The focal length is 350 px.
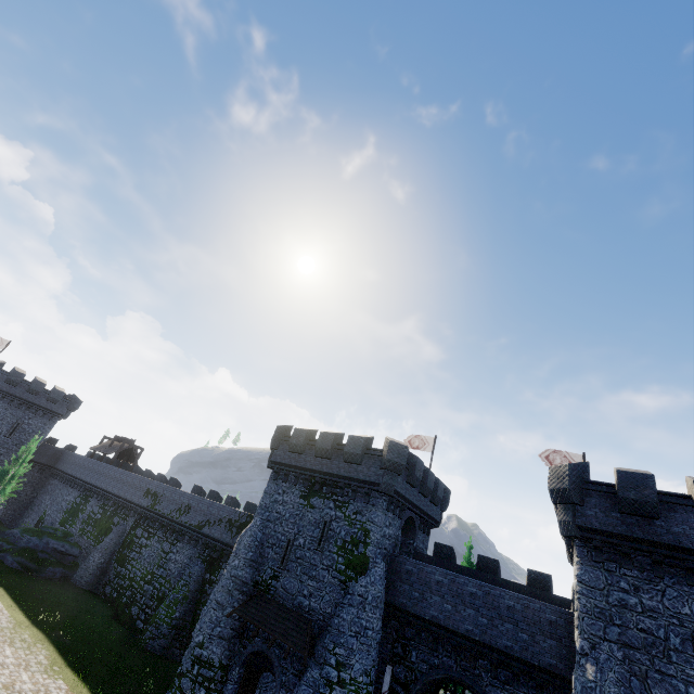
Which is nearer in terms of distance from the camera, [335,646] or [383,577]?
[335,646]

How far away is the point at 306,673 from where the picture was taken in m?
17.9

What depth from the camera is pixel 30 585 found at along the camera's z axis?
29000 mm

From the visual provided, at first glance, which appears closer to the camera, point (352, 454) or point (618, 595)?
point (618, 595)

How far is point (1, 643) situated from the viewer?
19.4 metres

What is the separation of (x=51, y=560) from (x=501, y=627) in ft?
130

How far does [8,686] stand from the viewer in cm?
1625

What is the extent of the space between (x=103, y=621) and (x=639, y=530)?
3592cm

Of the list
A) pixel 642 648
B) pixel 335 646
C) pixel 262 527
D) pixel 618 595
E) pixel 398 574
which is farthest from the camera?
pixel 262 527

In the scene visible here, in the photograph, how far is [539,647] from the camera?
54.7ft

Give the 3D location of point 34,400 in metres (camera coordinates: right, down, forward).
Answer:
(-42.01, 7.21, 46.59)

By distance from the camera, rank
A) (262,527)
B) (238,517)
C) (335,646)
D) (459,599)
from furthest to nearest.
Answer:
(238,517) > (262,527) > (459,599) > (335,646)

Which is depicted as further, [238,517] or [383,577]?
[238,517]

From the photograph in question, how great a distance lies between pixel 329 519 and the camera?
22.4m

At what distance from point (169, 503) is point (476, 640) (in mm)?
29170

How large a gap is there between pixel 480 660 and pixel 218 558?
67.3 feet

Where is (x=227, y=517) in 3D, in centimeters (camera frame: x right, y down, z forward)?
(-1031, 1469, 2984)

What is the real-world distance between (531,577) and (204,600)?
23.8 meters

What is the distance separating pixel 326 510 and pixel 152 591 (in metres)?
19.7

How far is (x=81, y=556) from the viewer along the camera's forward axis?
36.8 meters

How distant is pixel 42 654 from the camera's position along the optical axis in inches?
779

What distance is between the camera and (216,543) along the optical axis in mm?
28922

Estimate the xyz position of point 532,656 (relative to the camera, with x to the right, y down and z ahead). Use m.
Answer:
(8.91, 14.83, 16.62)
